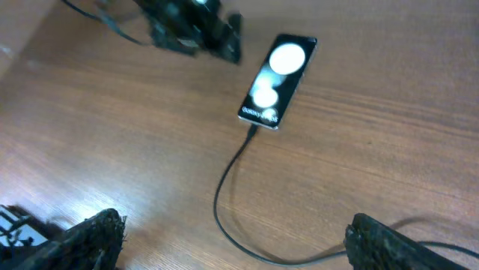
> Side offset from my fingertips to the phone? No need to be exact. Answer in a sentence.
Lining my fingers up with the phone takes a sideways move of 6 centimetres right.
> Give the along-axis distance from the fingertip plane to the phone. No need to be exact. Answer in a sentence.
The gripper's remaining advance to be level with the phone is 31 centimetres.
